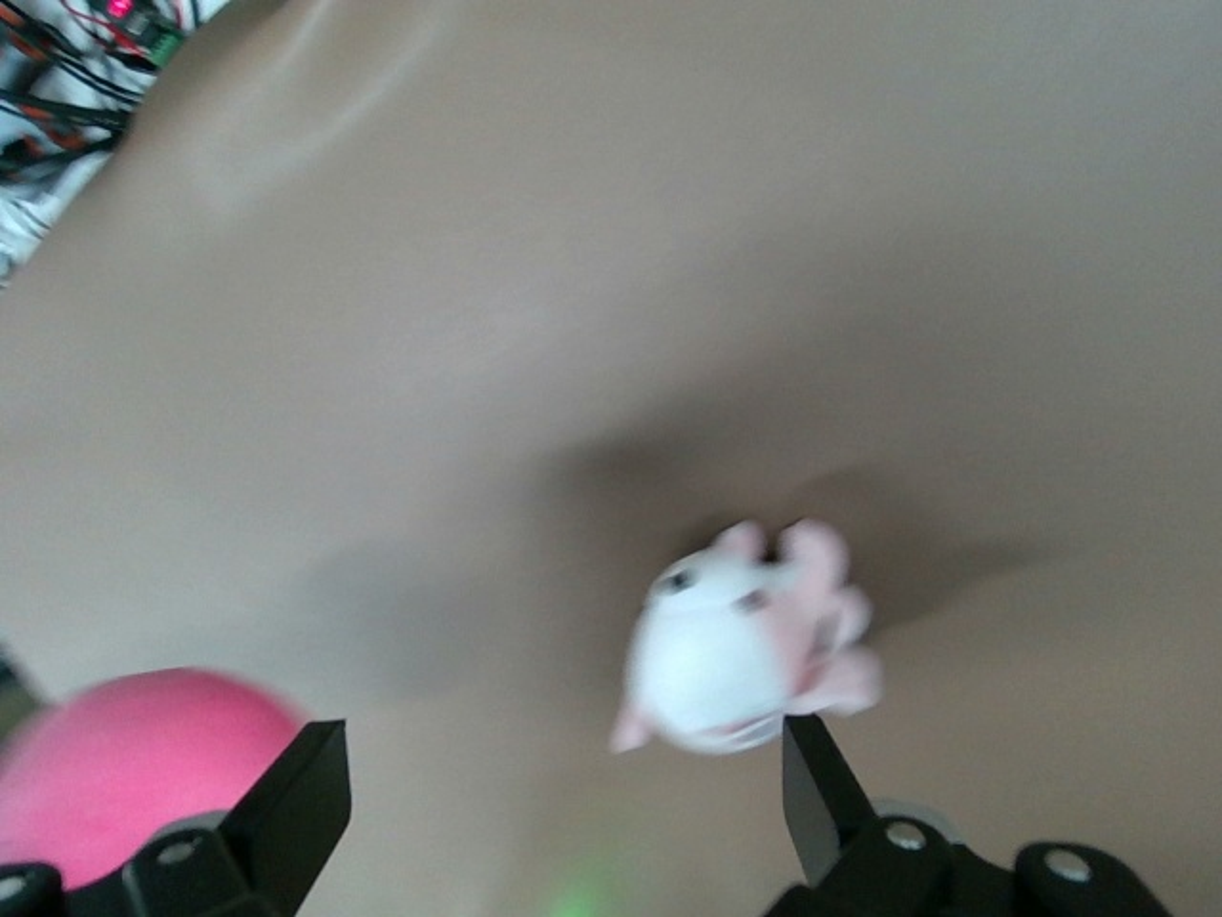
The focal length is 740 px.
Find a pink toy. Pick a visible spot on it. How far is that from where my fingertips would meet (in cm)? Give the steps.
Where the fingertips would meet: at (567, 730), depth: about 16.4 cm
Pink toy: at (745, 640), depth: about 39.9 cm
Ahead = object depth - fingertip depth = 39.9 - 16.4 = 23.5 cm
Right of the fingertips: about 8.1 cm
Down from the fingertips: about 3.7 cm
Total distance = sqrt(ahead^2 + right^2 + down^2) = sqrt(23.5^2 + 8.1^2 + 3.7^2) = 25.1 cm
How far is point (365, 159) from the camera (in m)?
0.543
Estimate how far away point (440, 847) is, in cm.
88.3
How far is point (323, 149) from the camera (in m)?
0.554
